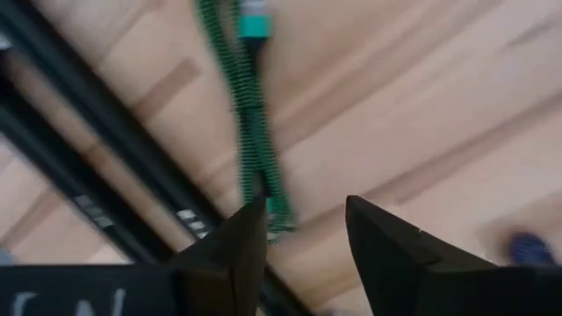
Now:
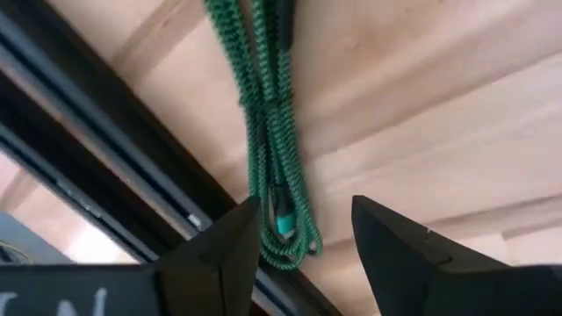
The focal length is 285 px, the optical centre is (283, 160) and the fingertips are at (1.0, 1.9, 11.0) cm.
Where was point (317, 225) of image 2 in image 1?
[291, 205]
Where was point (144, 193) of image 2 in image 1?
[152, 201]
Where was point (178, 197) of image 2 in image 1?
[179, 199]
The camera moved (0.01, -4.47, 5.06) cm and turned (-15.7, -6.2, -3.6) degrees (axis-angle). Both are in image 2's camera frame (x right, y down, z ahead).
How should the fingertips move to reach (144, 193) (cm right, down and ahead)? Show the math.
In image 1: (152, 201)
Lens distortion: small
Corrected for the turn = (152, 201) rotated by (15.7, 6.2, 3.6) degrees = (188, 115)
Parallax in y = 115 - 193 = -78 px
Pixels from centre = 115 - 160 = -45 px
Depth = (focal length * move down - pixels from centre * move ahead) / parallax = (285 * (-4.47) - (-45) * 5.06) / (-78) = (-1273.95 - (-227.7)) / (-78) = -1046.25 / (-78) = 13.4 cm
Right of the camera = (x - centre x) * depth / focal length = (144 - 283) * 13.4 / 285 = -6.5 cm
Down from the camera = (y - centre y) * depth / focal length = (193 - 160) * 13.4 / 285 = 1.6 cm
Offset = (right, down, depth) - fingertips = (-6.5, 1.6, 13.4) - (1.0, 1.9, 11.0) = (-7.5, -0.3, 2.4) cm
Would the fingertips close on that exact spot? no
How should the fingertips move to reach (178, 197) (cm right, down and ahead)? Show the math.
In image 1: (179, 199)
Lens distortion: small
Corrected for the turn = (179, 199) rotated by (15.7, 6.2, 3.6) degrees = (213, 115)
Parallax in y = 115 - 197 = -82 px
Pixels from centre = 115 - 160 = -45 px
Depth = (focal length * move down - pixels from centre * move ahead) / parallax = (285 * (-4.47) - (-45) * 5.06) / (-82) = (-1273.95 - (-227.7)) / (-82) = -1046.25 / (-82) = 12.8 cm
Right of the camera = (x - centre x) * depth / focal length = (178 - 283) * 12.8 / 285 = -4.7 cm
Down from the camera = (y - centre y) * depth / focal length = (197 - 160) * 12.8 / 285 = 1.7 cm
Offset = (right, down, depth) - fingertips = (-4.7, 1.7, 12.8) - (1.0, 1.9, 11.0) = (-5.7, -0.2, 1.8) cm
Would the fingertips close on that exact spot? no
